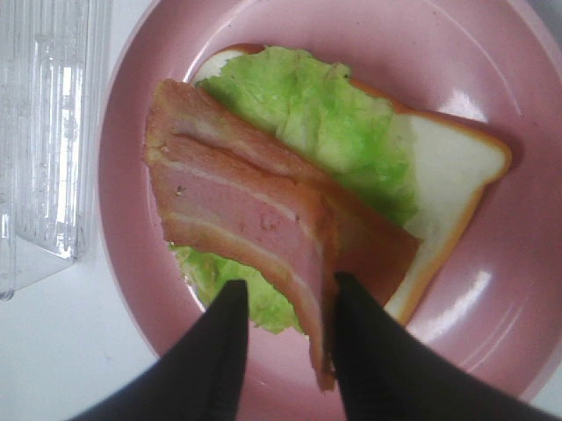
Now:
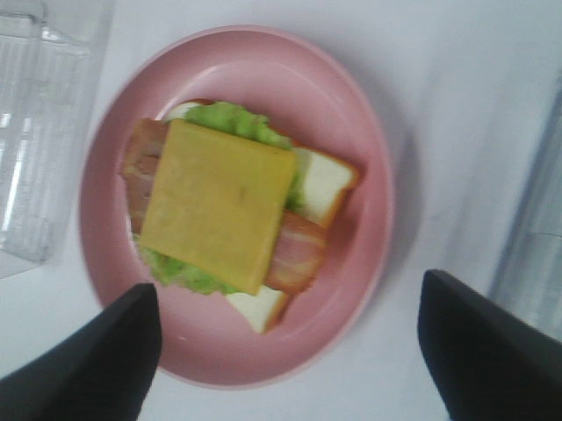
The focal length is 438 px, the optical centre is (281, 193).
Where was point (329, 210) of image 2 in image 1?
[461, 215]
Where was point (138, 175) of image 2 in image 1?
[165, 163]
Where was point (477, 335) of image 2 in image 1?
on the gripper
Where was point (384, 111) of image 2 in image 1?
[553, 40]
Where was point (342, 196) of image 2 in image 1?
[481, 194]
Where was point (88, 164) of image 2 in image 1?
[101, 148]
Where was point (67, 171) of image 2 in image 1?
[86, 151]
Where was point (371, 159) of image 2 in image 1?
[539, 127]
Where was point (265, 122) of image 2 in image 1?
[347, 75]
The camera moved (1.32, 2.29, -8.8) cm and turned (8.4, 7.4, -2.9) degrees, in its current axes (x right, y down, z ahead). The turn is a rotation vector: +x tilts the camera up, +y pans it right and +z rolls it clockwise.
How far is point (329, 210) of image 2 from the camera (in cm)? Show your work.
In image 1: (461, 215)
Lens distortion: small
Corrected for the turn = (461, 215) rotated by (-8.4, -7.4, 2.9) degrees = (398, 286)
Shift in y = 286 − 210 = 76 px
Pixels from centre = 286 − 193 = 93 px
Depth = (focal length × move down − pixels from centre × move ahead) ÷ shift = (438 × 2.29 − 93 × (-8.8)) ÷ 76 = (1003.02 − (-818.4)) ÷ 76 = 1821.42 ÷ 76 = 24.0 cm
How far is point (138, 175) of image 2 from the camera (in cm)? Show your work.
In image 1: (165, 163)
Lens distortion: small
Corrected for the turn = (165, 163) rotated by (-8.4, -7.4, 2.9) degrees = (102, 220)
Shift in y = 220 − 175 = 45 px
Pixels from centre = 220 − 193 = 27 px
Depth = (focal length × move down − pixels from centre × move ahead) ÷ shift = (438 × 2.29 − 27 × (-8.8)) ÷ 45 = (1003.02 − (-237.6)) ÷ 45 = 1240.62 ÷ 45 = 27.6 cm
